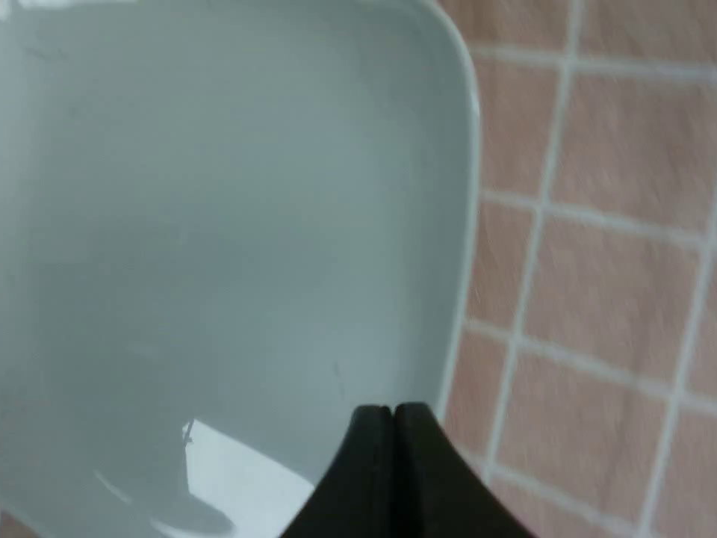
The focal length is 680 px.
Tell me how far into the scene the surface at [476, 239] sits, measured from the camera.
Approx. 8.8 inches
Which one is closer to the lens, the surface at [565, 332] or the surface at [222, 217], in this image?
The surface at [565, 332]
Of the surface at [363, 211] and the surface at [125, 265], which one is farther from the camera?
The surface at [125, 265]
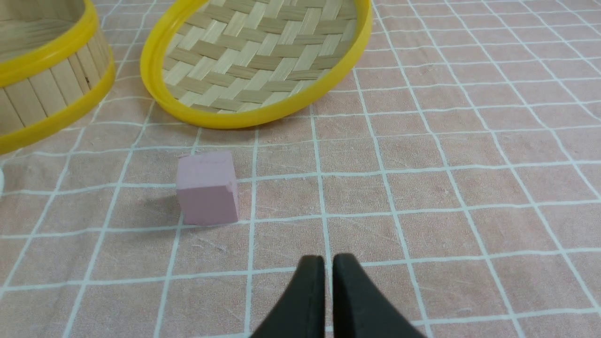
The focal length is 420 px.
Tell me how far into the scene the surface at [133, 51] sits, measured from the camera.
Approx. 18.5 inches
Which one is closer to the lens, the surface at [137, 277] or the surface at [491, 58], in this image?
The surface at [137, 277]
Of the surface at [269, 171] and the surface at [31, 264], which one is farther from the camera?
The surface at [269, 171]
